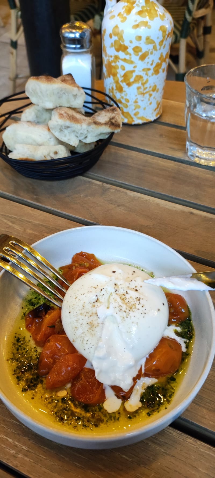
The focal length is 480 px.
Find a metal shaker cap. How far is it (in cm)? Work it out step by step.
Location: (76, 36)
Edge pixels: (60, 34), (91, 38)
Size in pixels = √((91 − 60)² + (38 − 34)²) = 31 px
Real size ≈ 4.2 cm
Distance from the camera = focal length × real size / size in pixels = 480 × 4.2 / 31 = 65.0 cm
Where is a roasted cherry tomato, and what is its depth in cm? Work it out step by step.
Location: (44, 325)
Edge pixels: (30, 332), (60, 316)
Size in pixels = √((60 − 30)² + (332 − 316)²) = 34 px
Real size ≈ 3.1 cm
Distance from the camera = focal length × real size / size in pixels = 480 × 3.1 / 34 = 43.8 cm
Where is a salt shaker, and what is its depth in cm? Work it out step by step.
Location: (78, 53)
Edge pixels: (72, 21), (84, 87)
Size in pixels = √((84 − 72)² + (87 − 21)²) = 67 px
Real size ≈ 9.0 cm
Distance from the camera = focal length × real size / size in pixels = 480 × 9.0 / 67 = 64.5 cm
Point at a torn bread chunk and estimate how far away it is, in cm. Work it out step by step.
Location: (84, 125)
Edge pixels: (49, 127), (121, 122)
Size in pixels = √((121 − 49)² + (127 − 122)²) = 72 px
Real size ≈ 8.2 cm
Distance from the camera = focal length × real size / size in pixels = 480 × 8.2 / 72 = 54.7 cm
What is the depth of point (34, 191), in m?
0.59
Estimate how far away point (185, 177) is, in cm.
60.4
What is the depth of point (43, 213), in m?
0.56
